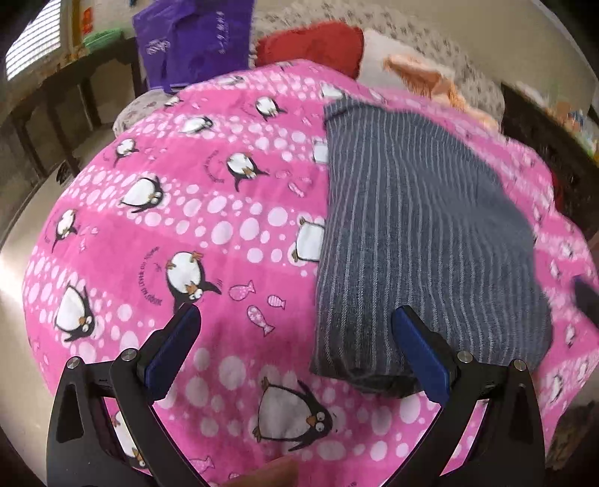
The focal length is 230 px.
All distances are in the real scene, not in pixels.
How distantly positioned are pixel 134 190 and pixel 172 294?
5.31 inches

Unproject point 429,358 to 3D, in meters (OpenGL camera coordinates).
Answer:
(0.052, -0.044, -0.071)

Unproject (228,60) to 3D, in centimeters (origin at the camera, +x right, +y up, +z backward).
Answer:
(-18.8, 51.6, -47.2)

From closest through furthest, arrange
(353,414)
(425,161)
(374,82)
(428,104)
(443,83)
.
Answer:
(353,414)
(425,161)
(428,104)
(443,83)
(374,82)

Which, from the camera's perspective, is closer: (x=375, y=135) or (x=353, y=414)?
(x=353, y=414)

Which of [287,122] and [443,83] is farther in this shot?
[443,83]

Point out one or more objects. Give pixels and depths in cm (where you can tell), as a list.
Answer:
- pink penguin blanket (210, 210): 20.6 cm
- purple bag (195, 38)
- folded grey striped garment (412, 232): 13.9 cm

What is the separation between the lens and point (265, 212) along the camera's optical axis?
0.214 meters

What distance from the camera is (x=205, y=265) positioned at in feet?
0.576

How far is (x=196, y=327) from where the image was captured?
0.351ft

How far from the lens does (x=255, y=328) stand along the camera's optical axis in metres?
0.153

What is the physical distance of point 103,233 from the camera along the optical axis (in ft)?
0.549

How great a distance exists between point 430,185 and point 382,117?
0.402 ft

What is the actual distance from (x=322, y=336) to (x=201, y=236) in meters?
0.134

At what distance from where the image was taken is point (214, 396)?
0.120 meters

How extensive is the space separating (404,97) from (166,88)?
62.4 centimetres

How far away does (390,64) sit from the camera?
1.853 ft

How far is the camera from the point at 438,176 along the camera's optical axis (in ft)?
0.616
